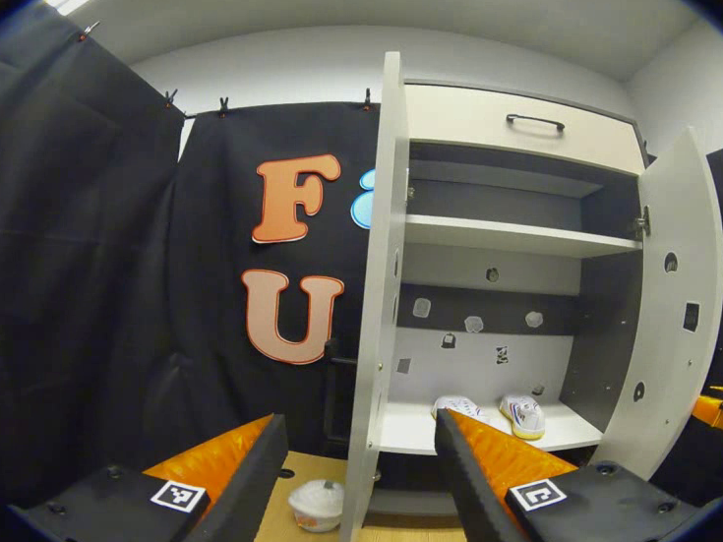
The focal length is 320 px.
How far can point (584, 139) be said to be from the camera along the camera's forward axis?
0.439 meters

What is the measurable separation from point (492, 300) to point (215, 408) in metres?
0.956

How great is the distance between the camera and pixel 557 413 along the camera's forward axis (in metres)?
0.583

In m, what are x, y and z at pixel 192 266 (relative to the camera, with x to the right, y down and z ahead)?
(-0.528, -0.019, 0.883)

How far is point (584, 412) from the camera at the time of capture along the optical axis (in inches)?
20.60

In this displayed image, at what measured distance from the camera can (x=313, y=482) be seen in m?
0.537

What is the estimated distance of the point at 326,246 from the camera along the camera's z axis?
3.002 feet

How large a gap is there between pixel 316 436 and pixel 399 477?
52.5 centimetres

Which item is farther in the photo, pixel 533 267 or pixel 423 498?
pixel 533 267

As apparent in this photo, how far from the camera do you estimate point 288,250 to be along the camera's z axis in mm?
916

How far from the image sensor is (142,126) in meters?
0.618

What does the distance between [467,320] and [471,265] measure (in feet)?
0.506

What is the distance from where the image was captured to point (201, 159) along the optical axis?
2.951 feet

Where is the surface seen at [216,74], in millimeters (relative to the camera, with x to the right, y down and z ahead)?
(-818, -1275, 1317)

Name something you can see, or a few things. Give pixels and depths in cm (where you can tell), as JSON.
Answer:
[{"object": "square marker tag", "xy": [179, 495]}, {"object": "shoe cabinet", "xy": [516, 235], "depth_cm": 50.6}]

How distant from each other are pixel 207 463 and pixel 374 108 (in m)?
1.098

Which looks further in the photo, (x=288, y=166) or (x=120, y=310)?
(x=288, y=166)

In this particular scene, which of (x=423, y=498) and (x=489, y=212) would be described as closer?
(x=423, y=498)
